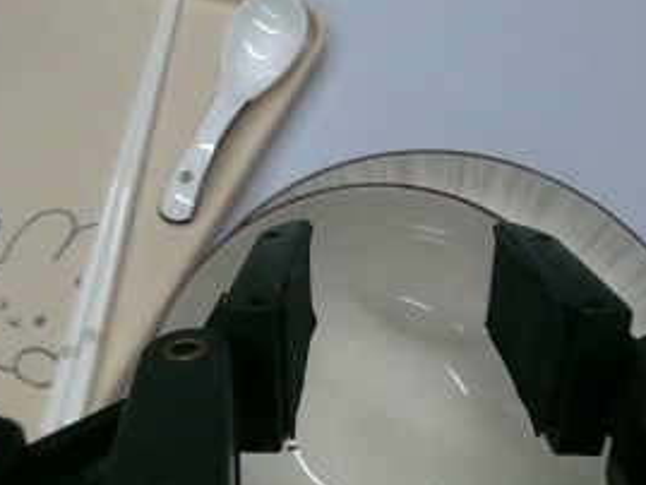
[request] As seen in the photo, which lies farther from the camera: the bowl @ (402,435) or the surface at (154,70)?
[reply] Between the bowl @ (402,435) and the surface at (154,70), the more distant from the lens is the surface at (154,70).
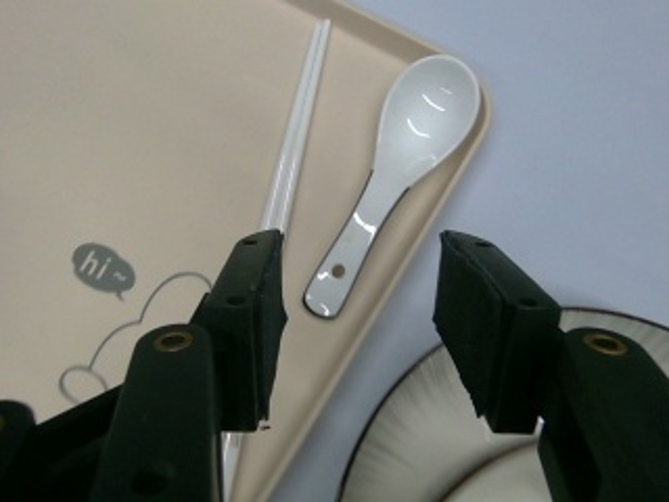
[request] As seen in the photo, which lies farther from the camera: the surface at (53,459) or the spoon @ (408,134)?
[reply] Between the surface at (53,459) and the spoon @ (408,134), the more distant from the lens is the spoon @ (408,134).
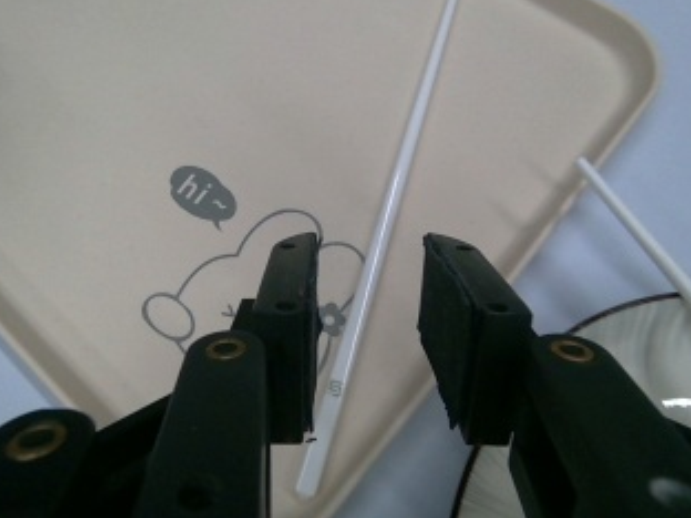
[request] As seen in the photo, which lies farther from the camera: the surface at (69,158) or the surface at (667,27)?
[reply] Between the surface at (69,158) and the surface at (667,27), the more distant from the lens is the surface at (667,27).
